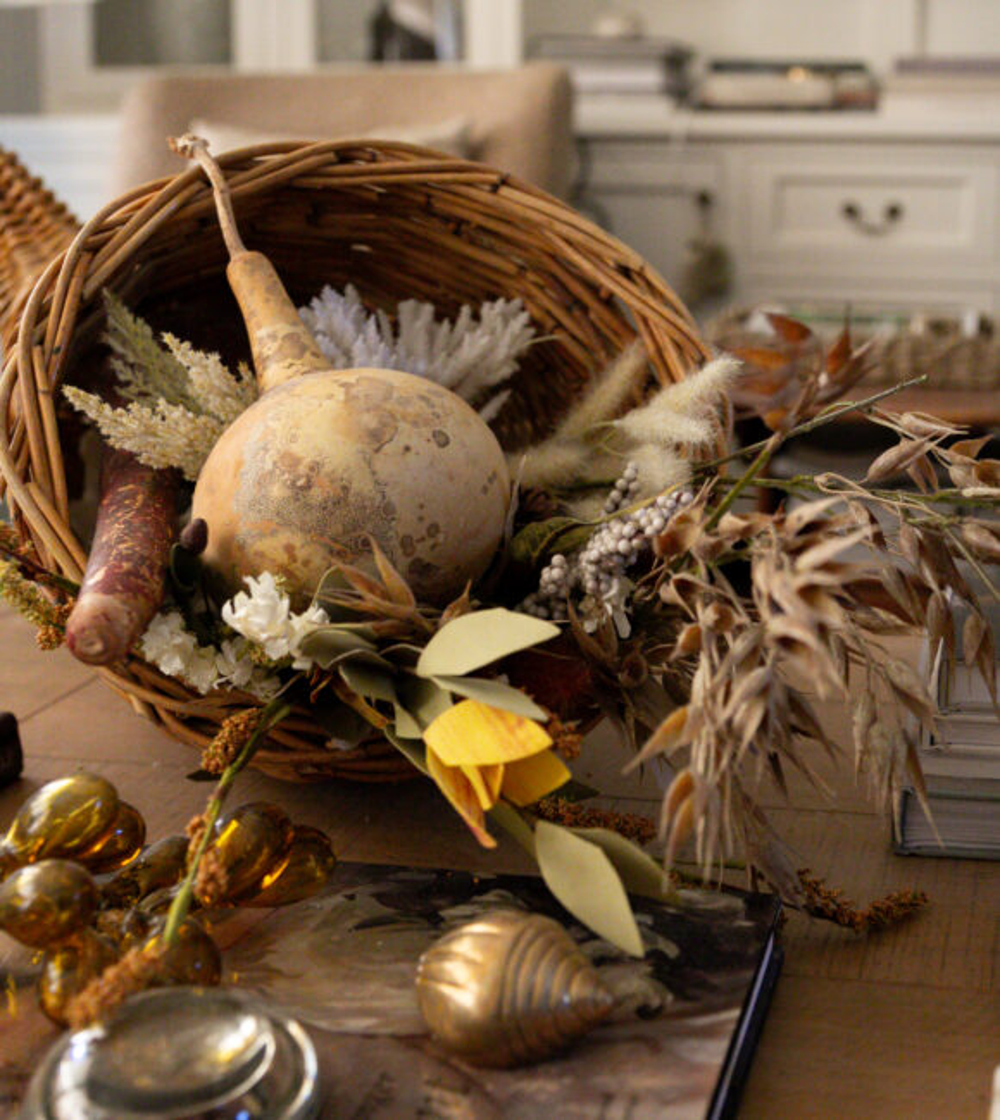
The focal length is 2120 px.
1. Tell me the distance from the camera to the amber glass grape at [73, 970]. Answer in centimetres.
approx. 87.7 cm
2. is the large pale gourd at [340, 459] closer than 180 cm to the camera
yes
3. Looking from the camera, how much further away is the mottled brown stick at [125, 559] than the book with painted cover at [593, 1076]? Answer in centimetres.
approx. 20.7 cm
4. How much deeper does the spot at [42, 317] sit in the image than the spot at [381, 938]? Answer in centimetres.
approx. 23.8 cm
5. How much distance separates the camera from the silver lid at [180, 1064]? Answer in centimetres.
approx. 75.5 cm
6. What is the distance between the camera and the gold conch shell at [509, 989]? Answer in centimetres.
approx. 83.2 cm
